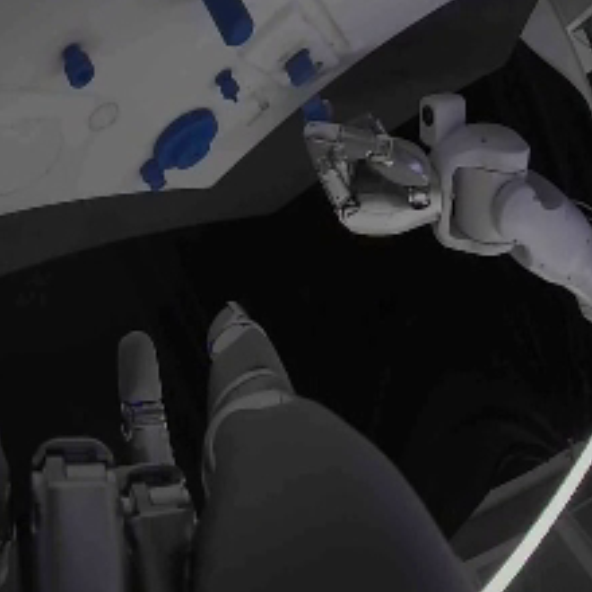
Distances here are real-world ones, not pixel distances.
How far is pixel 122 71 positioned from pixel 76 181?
0.115 meters

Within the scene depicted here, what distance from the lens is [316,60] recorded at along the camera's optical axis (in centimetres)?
33.5

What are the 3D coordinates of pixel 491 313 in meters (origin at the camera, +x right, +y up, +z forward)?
(0.691, -0.014, 1.219)

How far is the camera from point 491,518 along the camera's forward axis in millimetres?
1925

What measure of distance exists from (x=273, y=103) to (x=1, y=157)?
27.3 cm

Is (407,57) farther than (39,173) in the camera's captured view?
Yes

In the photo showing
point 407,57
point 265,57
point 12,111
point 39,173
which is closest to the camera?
point 12,111

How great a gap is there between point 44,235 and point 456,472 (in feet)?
4.117

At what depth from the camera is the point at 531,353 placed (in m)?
1.211

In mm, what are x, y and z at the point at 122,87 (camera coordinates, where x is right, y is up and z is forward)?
(-108, 119, 219)

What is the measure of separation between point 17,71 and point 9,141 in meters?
0.066

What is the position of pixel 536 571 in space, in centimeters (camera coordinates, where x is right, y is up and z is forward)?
(144.8, -110.2, 157.3)

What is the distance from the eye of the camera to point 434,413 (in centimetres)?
115.1

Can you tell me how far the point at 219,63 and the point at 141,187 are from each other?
149 millimetres

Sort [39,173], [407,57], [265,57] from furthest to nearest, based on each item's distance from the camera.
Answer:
[407,57] → [265,57] → [39,173]

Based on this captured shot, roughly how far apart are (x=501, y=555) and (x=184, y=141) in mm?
2248

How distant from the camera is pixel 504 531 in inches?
71.12

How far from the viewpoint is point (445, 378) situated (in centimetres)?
117.4

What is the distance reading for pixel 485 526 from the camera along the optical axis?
1.884m

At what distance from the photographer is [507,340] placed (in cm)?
121.5

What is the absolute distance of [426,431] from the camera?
113.7cm

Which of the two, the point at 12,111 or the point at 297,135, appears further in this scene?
the point at 297,135

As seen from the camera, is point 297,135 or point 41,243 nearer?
point 41,243
